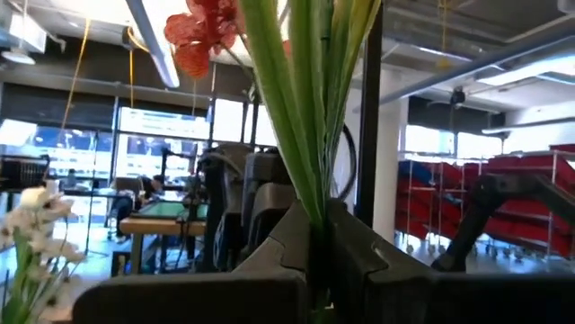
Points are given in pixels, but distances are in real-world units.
dist pixel x=30, y=16 to pixel x=437, y=222 - 19.3 ft
pixel x=437, y=222 depth - 14.2 ft
range to pixel x=322, y=192 - 0.3 ft
distance from camera to pixel x=366, y=148 - 2.3 ft
pixel x=30, y=16 depth value - 11.0 ft
pixel x=301, y=80 camera range - 0.3 ft
